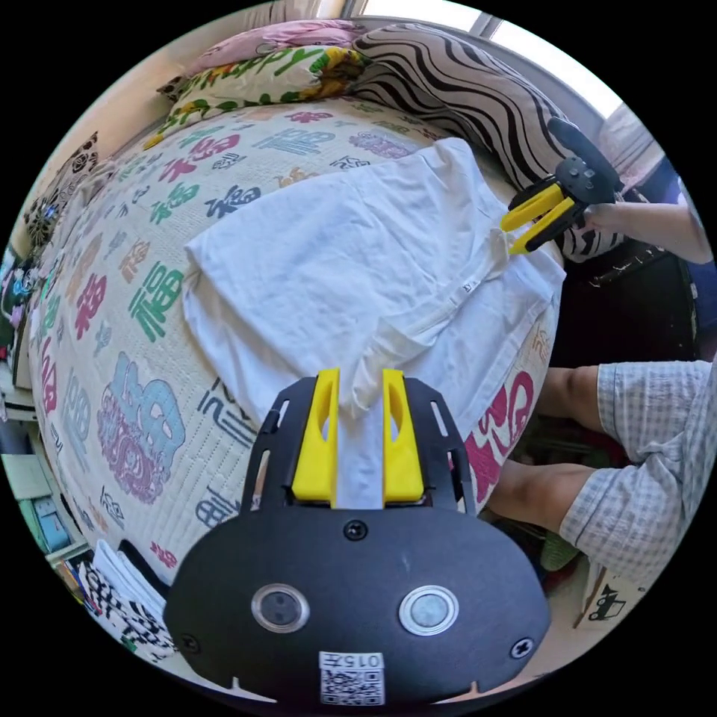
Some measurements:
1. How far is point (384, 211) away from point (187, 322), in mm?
~292 millimetres
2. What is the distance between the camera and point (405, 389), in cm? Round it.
~10 centimetres
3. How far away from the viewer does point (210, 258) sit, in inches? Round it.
~7 inches
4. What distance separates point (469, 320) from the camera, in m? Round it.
~0.24 metres
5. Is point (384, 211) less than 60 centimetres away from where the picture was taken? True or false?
True
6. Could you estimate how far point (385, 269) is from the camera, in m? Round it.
~0.23 metres
